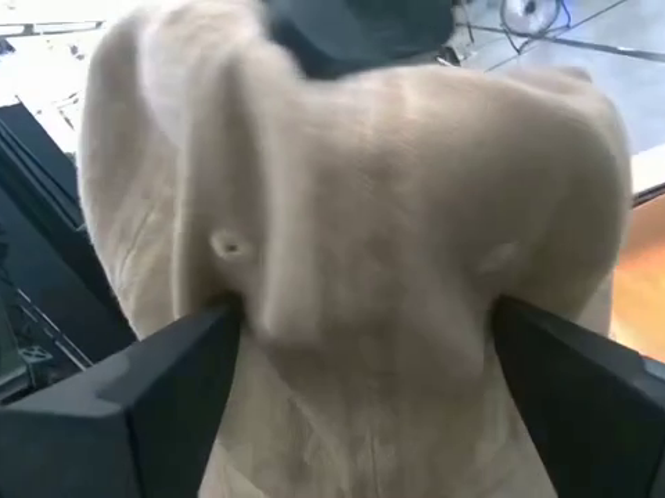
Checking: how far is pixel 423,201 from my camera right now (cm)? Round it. 8
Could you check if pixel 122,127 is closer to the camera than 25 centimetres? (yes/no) Yes
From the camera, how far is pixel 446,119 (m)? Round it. 0.08
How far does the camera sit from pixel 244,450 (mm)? 109
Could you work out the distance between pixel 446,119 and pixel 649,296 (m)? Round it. 0.44
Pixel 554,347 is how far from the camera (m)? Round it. 0.08
